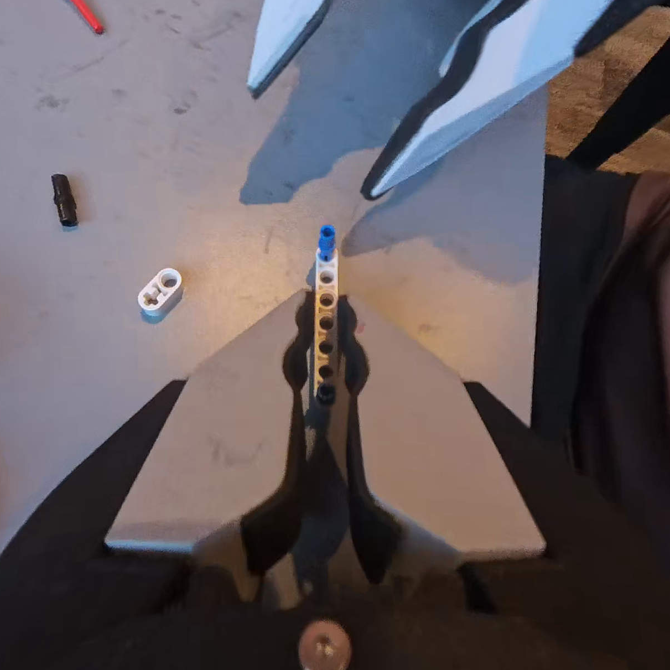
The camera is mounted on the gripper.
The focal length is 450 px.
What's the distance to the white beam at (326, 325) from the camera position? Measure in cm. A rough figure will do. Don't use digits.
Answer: Fourteen centimetres
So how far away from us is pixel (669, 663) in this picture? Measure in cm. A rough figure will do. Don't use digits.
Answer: Five centimetres
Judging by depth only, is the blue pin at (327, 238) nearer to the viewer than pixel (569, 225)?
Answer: Yes
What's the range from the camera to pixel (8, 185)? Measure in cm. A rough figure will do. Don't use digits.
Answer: Fourteen centimetres
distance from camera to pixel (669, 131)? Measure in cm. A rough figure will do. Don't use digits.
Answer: One hundred seventeen centimetres
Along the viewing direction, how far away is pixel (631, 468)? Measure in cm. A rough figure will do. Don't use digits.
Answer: Twenty-three centimetres
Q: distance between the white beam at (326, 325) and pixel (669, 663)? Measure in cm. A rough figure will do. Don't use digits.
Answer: Eleven centimetres
